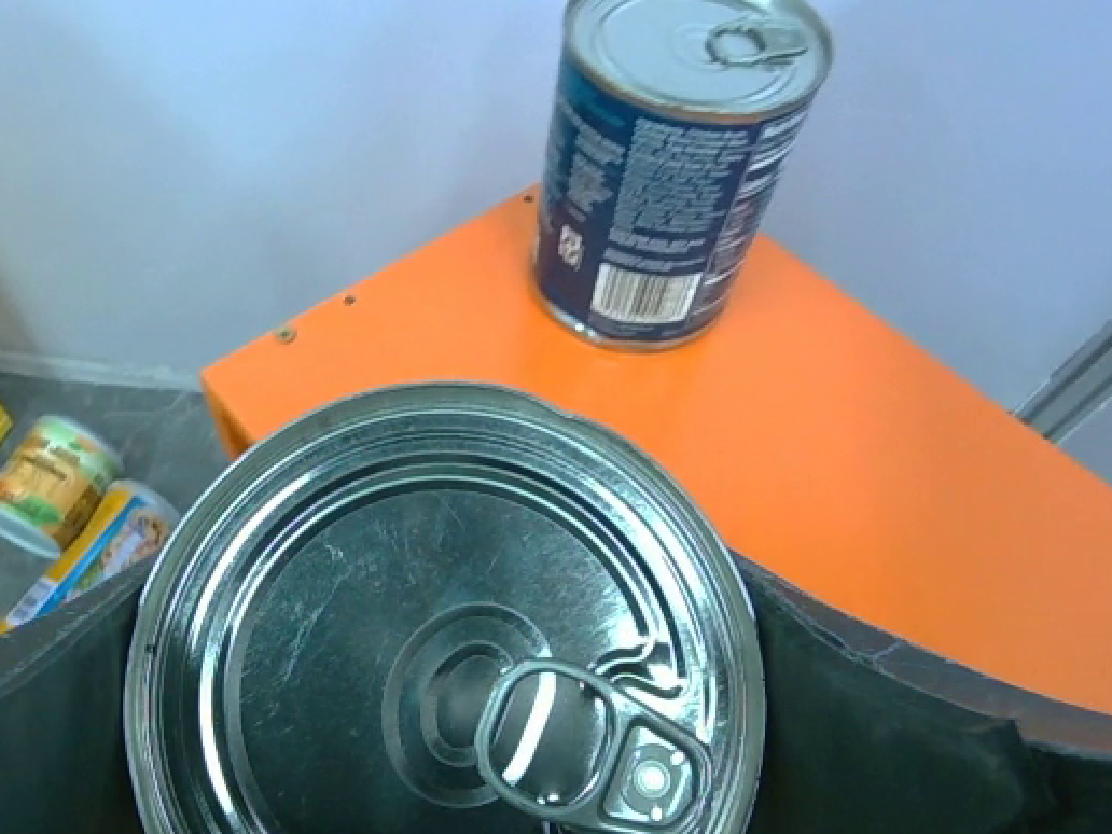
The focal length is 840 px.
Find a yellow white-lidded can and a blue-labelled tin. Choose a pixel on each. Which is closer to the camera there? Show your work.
Yellow white-lidded can: at (39, 501), depth ~ 61.2 cm
Blue-labelled tin: at (697, 61), depth ~ 26.8 cm
Depths: 26.8 < 61.2
Closer to the camera: blue-labelled tin
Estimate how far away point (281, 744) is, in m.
0.104
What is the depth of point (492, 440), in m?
0.111
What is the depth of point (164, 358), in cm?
73.3
